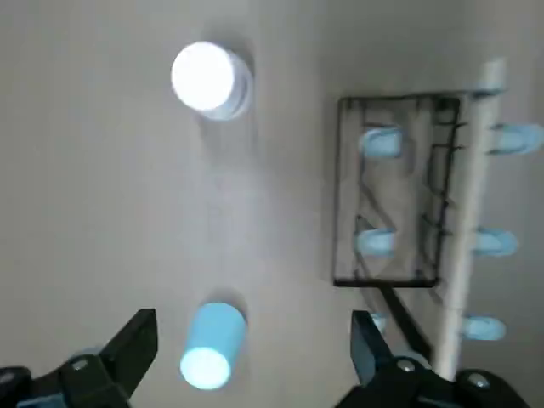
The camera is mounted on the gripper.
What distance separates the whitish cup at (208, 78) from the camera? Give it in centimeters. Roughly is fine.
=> 29
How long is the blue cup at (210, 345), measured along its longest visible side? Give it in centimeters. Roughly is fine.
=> 10
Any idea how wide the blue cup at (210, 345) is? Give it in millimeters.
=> 65
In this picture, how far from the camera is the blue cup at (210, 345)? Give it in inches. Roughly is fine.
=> 14
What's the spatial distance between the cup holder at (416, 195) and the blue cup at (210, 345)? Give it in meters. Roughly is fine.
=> 0.30
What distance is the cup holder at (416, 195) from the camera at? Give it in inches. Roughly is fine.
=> 16
